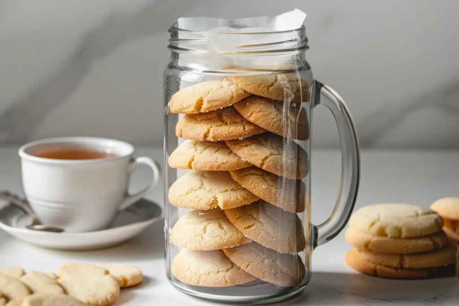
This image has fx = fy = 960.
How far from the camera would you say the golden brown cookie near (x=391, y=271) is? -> 62.3 centimetres
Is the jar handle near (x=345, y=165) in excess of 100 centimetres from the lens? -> no
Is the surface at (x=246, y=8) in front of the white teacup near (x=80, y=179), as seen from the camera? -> no
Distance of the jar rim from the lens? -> 55.9 centimetres
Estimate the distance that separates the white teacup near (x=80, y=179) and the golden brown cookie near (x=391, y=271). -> 22.3 centimetres
